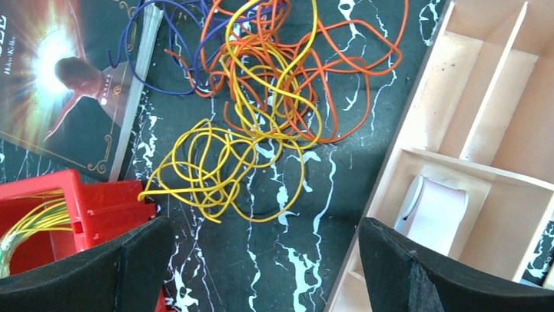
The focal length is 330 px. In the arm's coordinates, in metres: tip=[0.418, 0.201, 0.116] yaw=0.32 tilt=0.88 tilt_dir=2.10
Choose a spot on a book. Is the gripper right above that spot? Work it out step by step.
Book: at (44, 93)
Going straight down, the gripper lands at: (302, 206)
Error right in the picture ≈ -0.215 m
Error up in the picture ≈ 0.093 m
Picture right, in the arm's axes = (cos(yaw), sin(yaw)) = (cos(0.32), sin(0.32)) = (0.949, 0.315)
Picture up, in the arm's axes = (-sin(yaw), cos(yaw)) = (-0.315, 0.949)
Move = error right × picture right + error up × picture up = -0.215 × (0.949, 0.315) + 0.093 × (-0.315, 0.949) = (-0.233, 0.021) m
Goal = tip + move = (0.418, 0.201) + (-0.233, 0.021) = (0.185, 0.222) m
Distance to move = √((-0.233)² + 0.021²) = 0.234 m
Lined up (within 0.02 m)? 0.234 ≥ 0.02, so no
